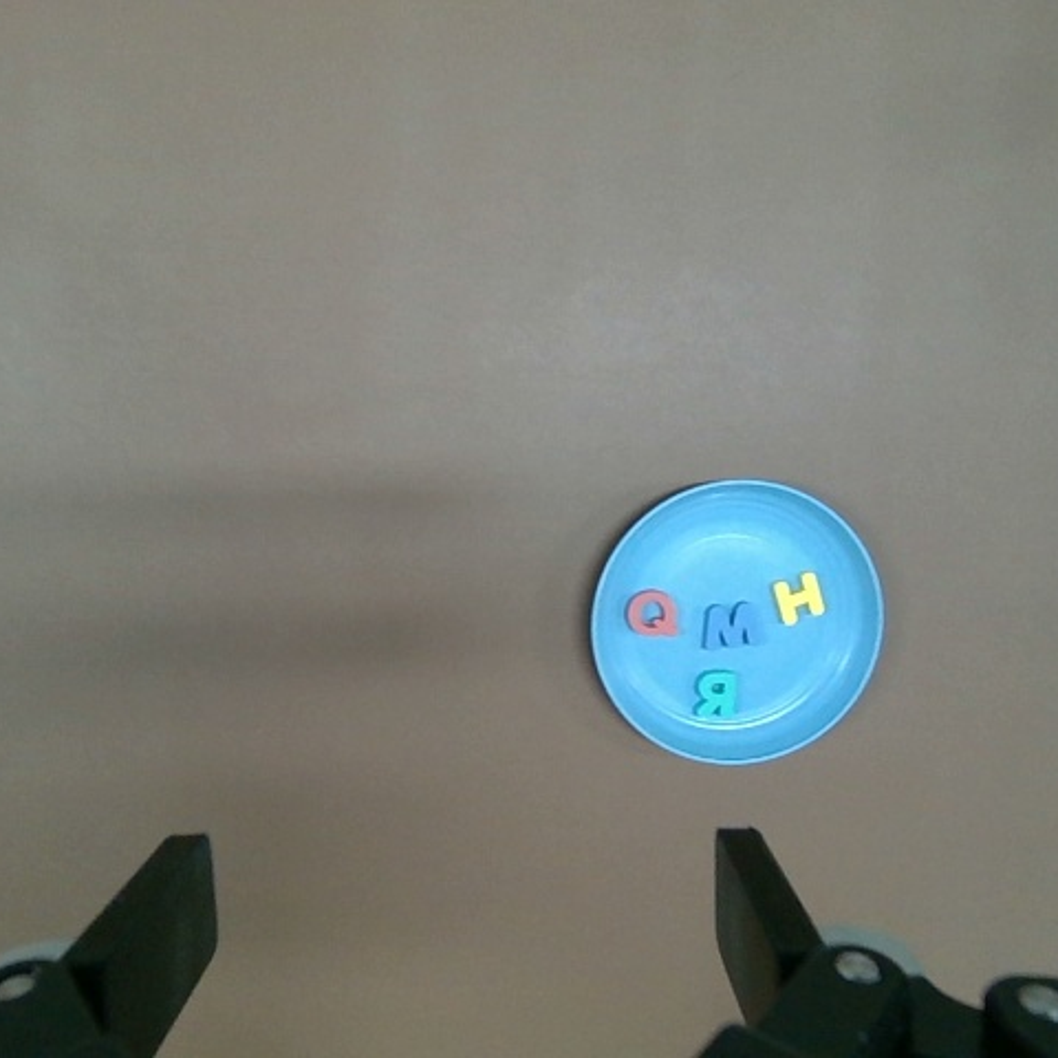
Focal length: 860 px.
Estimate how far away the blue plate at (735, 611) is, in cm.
58.2
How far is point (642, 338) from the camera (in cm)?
57.0
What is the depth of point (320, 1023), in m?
0.640
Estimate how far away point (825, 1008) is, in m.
0.097
